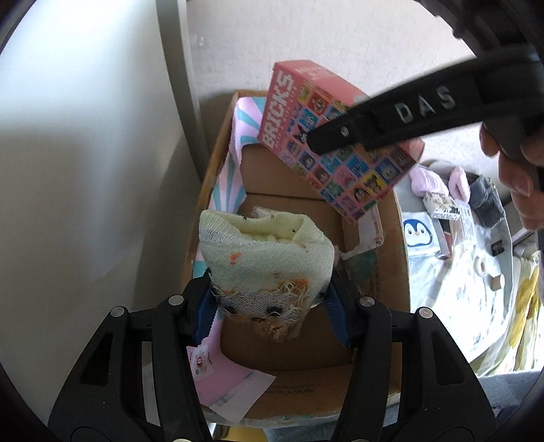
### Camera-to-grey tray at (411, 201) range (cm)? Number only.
28.1

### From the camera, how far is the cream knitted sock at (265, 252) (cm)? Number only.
8.3

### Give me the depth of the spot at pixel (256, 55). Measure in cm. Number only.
17.0

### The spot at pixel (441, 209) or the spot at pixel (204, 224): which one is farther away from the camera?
spot at pixel (441, 209)

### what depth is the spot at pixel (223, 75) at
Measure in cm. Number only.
19.0

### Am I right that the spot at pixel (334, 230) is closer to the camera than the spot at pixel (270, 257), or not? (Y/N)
N

